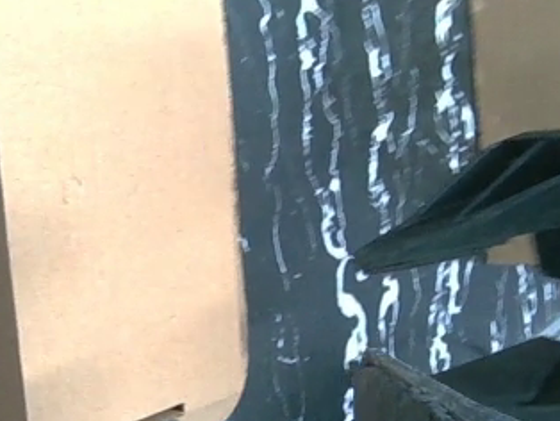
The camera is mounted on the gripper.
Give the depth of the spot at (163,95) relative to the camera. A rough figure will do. 9 in
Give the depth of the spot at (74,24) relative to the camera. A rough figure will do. 8 in
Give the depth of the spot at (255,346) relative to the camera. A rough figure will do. 14 in
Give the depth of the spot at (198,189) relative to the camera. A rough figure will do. 9 in
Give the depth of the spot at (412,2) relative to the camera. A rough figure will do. 18 in
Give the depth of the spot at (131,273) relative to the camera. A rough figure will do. 8 in
